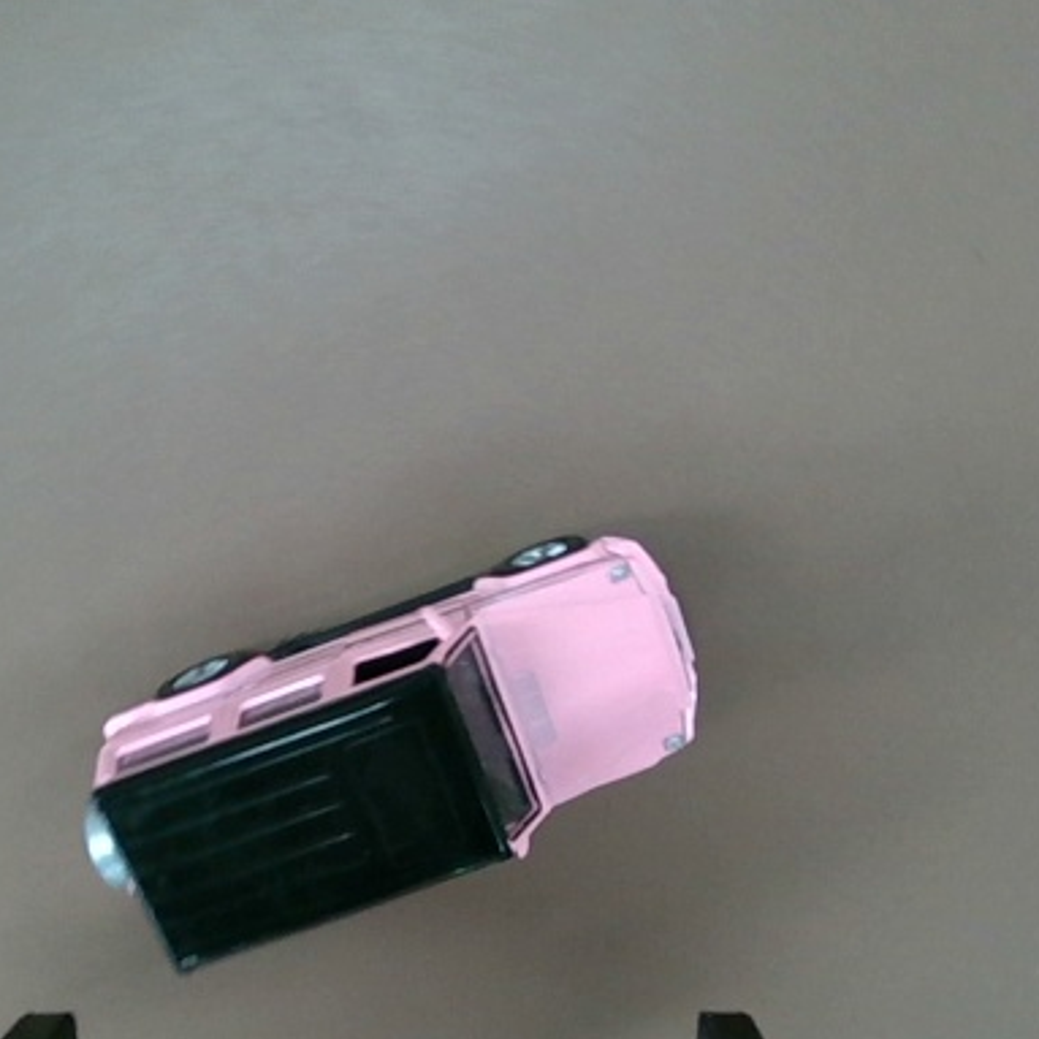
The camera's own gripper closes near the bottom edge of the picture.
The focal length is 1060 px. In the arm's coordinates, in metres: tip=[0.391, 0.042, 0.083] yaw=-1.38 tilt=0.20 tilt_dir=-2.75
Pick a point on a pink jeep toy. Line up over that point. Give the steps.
Pink jeep toy: at (324, 774)
Going straight down, the gripper lands at: (393, 901)
Gap right in the picture ≈ -0.012 m
Gap up in the picture ≈ 0.027 m
Picture right, in the arm's axes = (cos(yaw), sin(yaw)) = (cos(-1.38), sin(-1.38)) = (0.190, -0.982)
Picture up, in the arm's axes = (-sin(yaw), cos(yaw)) = (0.982, 0.190)
Move = gap right · picture right + gap up · picture up = -0.012 · (0.190, -0.982) + 0.027 · (0.982, 0.190) = (0.024, 0.017) m
New position = tip + move = (0.391, 0.042) + (0.024, 0.017) = (0.415, 0.059) m
Distance to move = √(0.024² + 0.017²) = 0.029 m
Lined up before moving (within 0.02 m)? 0.029 ≥ 0.02, so no
